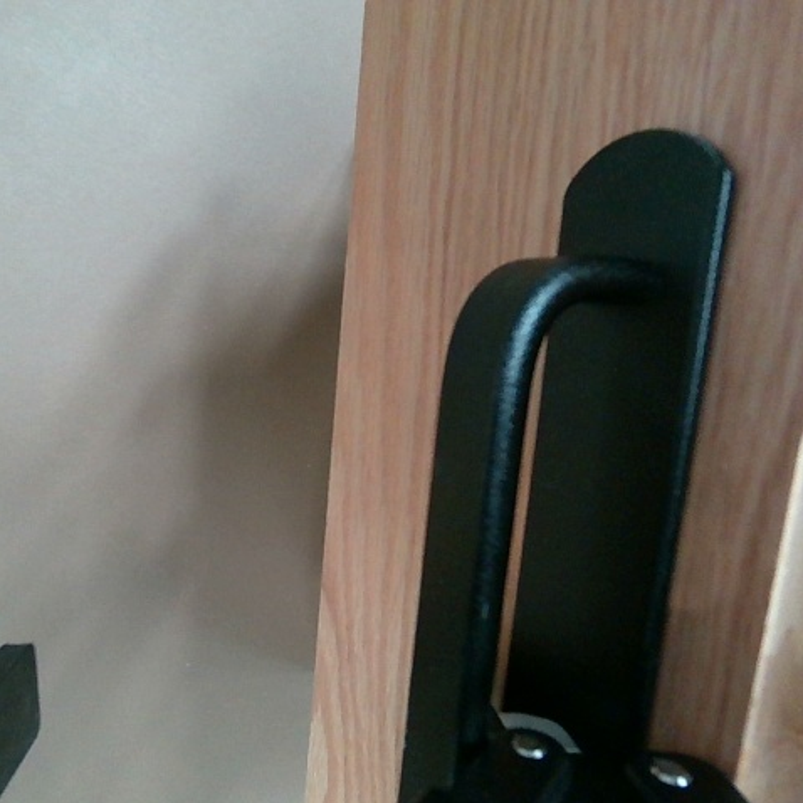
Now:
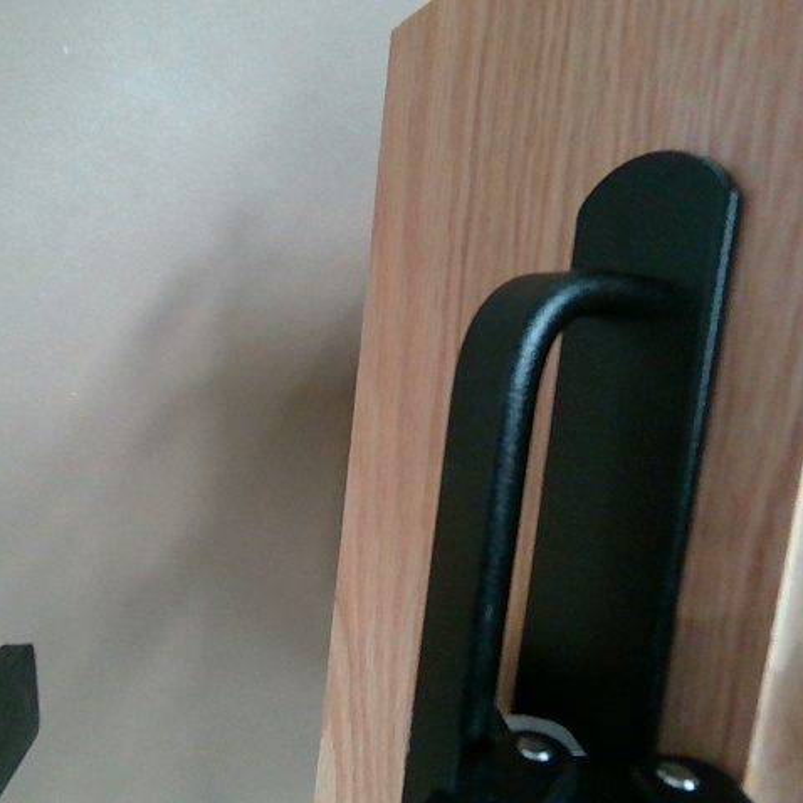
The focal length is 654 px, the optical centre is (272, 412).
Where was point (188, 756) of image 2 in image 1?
[119, 755]
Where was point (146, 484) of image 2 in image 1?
[54, 479]
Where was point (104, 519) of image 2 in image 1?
[10, 518]
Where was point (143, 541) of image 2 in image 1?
[54, 539]
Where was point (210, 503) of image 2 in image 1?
[126, 495]
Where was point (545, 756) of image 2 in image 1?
on the gripper
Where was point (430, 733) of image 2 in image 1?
on the gripper
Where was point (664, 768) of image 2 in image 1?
on the gripper
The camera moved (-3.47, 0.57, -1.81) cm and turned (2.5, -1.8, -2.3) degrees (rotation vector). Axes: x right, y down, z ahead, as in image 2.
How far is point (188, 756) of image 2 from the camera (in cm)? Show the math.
Match in image 1: (119, 755)
Lens distortion: small
With the camera's turn undone = (119, 755) rotated by (-2.5, 1.8, 2.3) degrees = (123, 783)
Parallax in x = 123 - 188 = -65 px
Pixels from centre = 123 - 272 = -149 px
Depth = (focal length * move right - pixels from centre * move ahead) / parallax = (654 * (-3.47) - (-149) * (-1.81)) / (-65) = (-2269.38 - 269.69) / (-65) = -2539.07 / (-65) = 39.1 cm
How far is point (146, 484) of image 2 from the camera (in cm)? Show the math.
Match in image 1: (54, 479)
Lens distortion: small
With the camera's turn undone = (54, 479) rotated by (-2.5, 1.8, 2.3) degrees = (72, 499)
Parallax in x = 72 - 146 = -74 px
Pixels from centre = 72 - 272 = -200 px
Depth = (focal length * move right - pixels from centre * move ahead) / parallax = (654 * (-3.47) - (-200) * (-1.81)) / (-74) = (-2269.38 - 362) / (-74) = -2631.38 / (-74) = 35.6 cm
